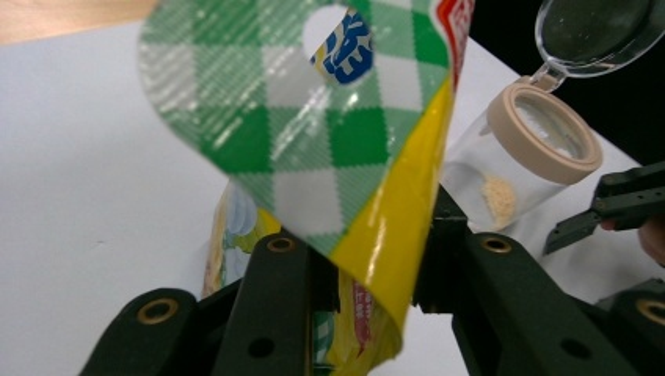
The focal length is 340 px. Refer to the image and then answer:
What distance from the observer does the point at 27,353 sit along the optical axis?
0.144 metres

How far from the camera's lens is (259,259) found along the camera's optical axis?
70 millimetres

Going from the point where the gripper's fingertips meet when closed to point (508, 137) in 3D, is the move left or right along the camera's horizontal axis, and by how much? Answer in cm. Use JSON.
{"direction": "right", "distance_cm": 10.4}

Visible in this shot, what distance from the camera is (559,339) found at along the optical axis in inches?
1.90

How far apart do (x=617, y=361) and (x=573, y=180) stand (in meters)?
0.209

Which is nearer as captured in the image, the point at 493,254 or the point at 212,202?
the point at 493,254

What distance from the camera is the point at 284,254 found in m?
0.072

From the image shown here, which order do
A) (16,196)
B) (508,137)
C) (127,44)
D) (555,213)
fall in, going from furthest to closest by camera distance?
(555,213), (127,44), (508,137), (16,196)

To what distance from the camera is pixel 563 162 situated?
0.205 metres

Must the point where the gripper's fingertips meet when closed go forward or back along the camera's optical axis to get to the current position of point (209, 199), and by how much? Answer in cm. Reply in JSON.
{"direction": "forward", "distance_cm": 10.0}

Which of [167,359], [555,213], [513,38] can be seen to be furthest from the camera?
[513,38]

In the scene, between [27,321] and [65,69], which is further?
[65,69]

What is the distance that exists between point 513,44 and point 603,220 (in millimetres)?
404

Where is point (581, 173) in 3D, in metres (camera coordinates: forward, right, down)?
(0.211, 0.157, -0.009)

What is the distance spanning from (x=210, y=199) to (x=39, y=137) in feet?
0.342

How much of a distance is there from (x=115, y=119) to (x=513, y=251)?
0.792 ft

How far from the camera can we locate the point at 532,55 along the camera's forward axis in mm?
534

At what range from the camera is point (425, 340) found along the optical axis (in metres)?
0.210

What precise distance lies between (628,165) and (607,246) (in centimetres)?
17.1

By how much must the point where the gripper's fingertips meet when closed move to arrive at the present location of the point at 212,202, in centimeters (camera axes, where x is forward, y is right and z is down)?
(9.9, -8.5, 0.3)

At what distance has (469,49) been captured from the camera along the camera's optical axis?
1.535ft

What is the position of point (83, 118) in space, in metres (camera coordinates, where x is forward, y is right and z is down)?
(0.215, -0.158, -0.044)

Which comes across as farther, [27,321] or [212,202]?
[212,202]

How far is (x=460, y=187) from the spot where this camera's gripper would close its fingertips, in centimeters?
17.9

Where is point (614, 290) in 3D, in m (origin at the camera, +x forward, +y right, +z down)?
(0.298, 0.251, 0.092)

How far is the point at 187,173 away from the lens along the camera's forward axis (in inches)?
8.56

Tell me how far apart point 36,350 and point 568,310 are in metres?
0.196
